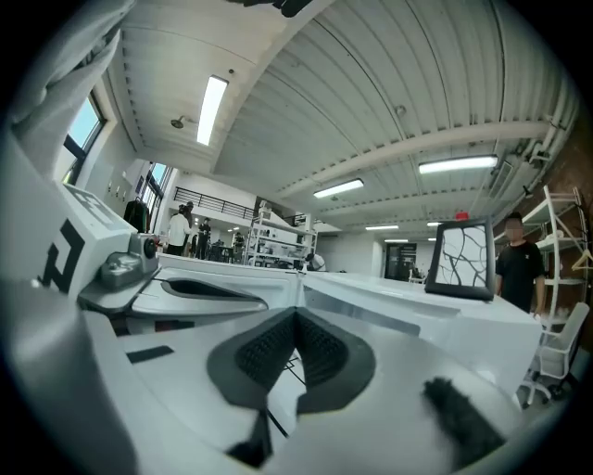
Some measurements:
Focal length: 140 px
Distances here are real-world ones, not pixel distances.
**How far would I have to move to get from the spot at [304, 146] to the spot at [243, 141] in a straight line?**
around 1.03 meters

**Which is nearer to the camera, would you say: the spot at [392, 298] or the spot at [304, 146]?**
the spot at [392, 298]

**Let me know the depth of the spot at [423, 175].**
around 1.99 meters

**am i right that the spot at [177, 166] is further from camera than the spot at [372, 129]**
yes

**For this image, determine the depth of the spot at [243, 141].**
around 1.99 meters

